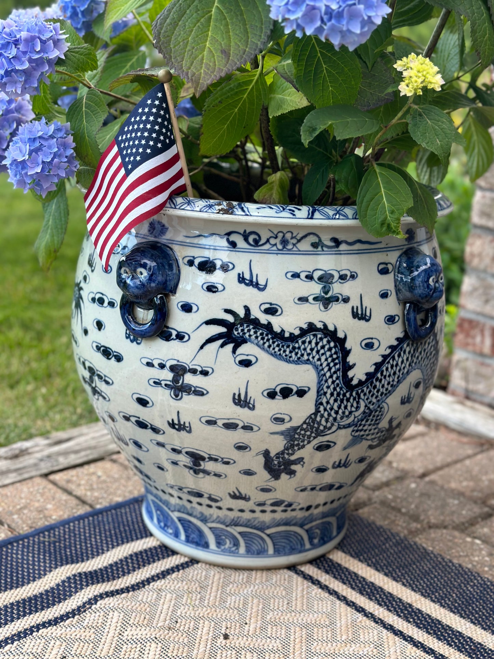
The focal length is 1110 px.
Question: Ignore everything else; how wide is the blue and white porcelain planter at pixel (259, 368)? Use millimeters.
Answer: 376 millimeters

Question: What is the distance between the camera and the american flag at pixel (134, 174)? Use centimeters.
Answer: 108.5 centimeters

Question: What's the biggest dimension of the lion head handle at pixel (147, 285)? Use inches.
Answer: 3.8 inches

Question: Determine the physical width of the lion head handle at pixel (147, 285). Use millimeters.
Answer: 60 millimeters

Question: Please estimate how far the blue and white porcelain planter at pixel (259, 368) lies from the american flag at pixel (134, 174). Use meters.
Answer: 0.229 meters

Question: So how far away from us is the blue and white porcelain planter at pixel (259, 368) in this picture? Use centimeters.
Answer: 111.2 centimeters

